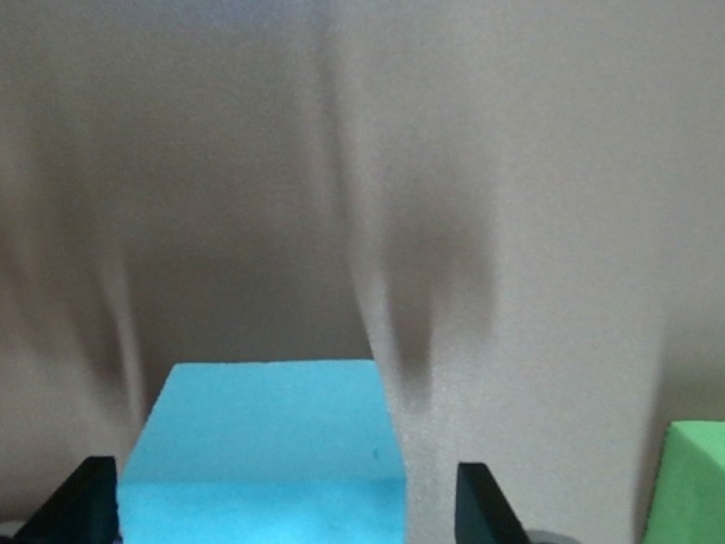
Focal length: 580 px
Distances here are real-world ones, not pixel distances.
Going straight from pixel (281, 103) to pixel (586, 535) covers 17 centimeters.
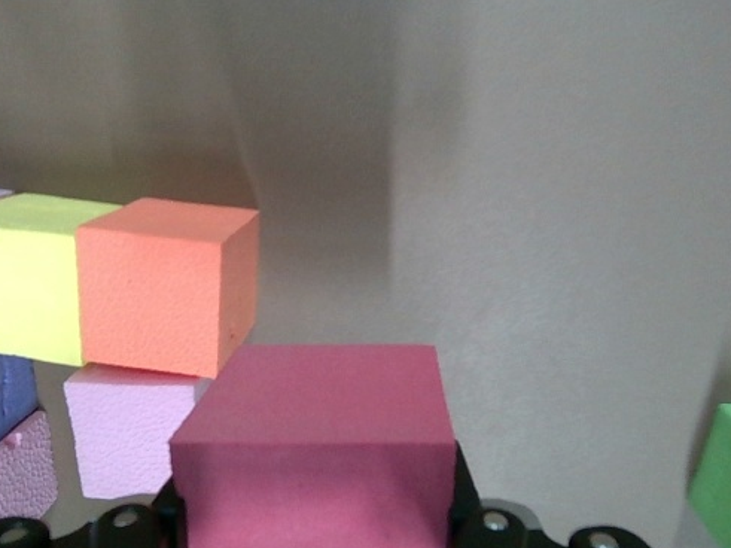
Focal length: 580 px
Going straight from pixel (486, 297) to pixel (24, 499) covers 27 centimeters.
